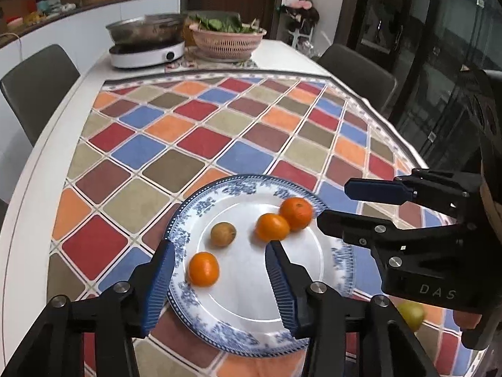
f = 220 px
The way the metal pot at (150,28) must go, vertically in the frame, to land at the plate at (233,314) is down.
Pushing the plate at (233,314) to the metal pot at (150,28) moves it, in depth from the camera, farther
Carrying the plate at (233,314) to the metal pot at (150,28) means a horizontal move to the left in the frame.
